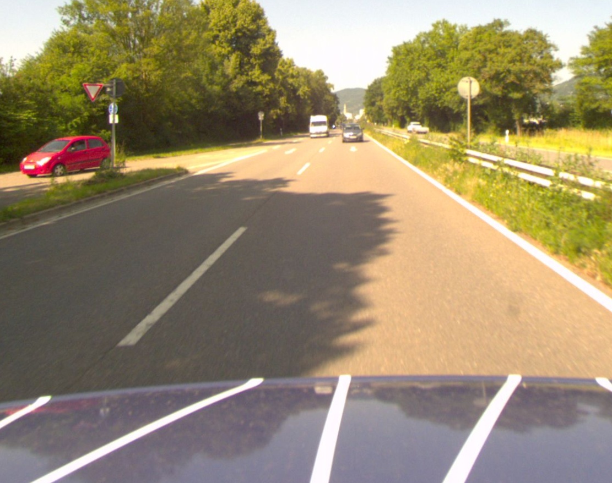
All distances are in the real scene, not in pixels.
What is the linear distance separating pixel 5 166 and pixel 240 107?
101ft

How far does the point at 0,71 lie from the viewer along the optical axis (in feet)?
84.0

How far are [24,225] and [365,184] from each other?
770cm

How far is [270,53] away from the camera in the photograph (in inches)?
2122

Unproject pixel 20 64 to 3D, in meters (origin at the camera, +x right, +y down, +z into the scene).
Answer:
(-17.24, -10.70, 30.20)

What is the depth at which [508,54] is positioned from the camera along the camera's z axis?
44686mm

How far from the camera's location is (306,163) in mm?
20242

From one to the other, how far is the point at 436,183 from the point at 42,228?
8811mm

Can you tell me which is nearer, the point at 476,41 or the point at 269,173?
the point at 269,173

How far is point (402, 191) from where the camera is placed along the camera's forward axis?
1190 cm

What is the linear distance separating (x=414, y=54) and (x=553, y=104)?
2108 centimetres

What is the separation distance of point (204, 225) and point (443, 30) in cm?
7350

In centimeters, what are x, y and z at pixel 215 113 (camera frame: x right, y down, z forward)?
(-881, -1246, 4819)

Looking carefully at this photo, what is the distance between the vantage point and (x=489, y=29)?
171 ft

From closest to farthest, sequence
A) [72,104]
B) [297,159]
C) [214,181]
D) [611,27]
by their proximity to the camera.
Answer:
[214,181] < [297,159] < [72,104] < [611,27]

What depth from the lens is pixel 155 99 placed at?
114 feet

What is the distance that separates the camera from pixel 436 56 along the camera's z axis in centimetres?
7278

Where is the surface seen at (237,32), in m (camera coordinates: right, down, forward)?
(-7.58, -22.73, 52.30)

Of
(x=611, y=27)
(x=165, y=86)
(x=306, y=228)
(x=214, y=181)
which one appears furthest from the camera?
(x=611, y=27)

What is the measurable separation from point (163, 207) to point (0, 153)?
1734cm

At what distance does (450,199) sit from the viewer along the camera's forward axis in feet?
35.2

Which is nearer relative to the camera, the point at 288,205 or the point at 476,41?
the point at 288,205

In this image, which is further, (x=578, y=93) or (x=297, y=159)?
(x=578, y=93)
